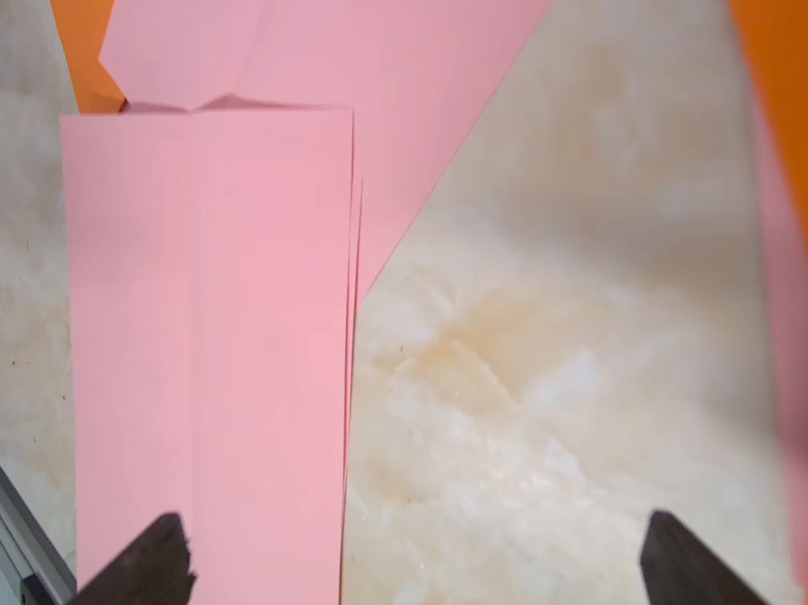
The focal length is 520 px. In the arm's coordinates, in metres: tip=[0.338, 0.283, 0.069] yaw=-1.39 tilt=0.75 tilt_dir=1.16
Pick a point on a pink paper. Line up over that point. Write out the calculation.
Pink paper: pixel (207, 201)
Spot straight below the gripper: (547, 445)
Error right in the picture ≈ -0.158 m
Error up in the picture ≈ 0.063 m
Picture right, in the arm's axes = (cos(yaw), sin(yaw)) = (cos(-1.39), sin(-1.39)) = (0.180, -0.984)
Picture up, in the arm's axes = (-sin(yaw), cos(yaw)) = (0.984, 0.180)
Move = error right * picture right + error up * picture up = -0.158 * (0.180, -0.984) + 0.063 * (0.984, 0.180) = (0.034, 0.167) m
Target = tip + move = (0.338, 0.283) + (0.034, 0.167) = (0.372, 0.450) m
Distance to move = sqrt(0.034^2 + 0.167^2) = 0.170 m
Lined up already (within 0.02 m)? 0.170 >= 0.02, so no
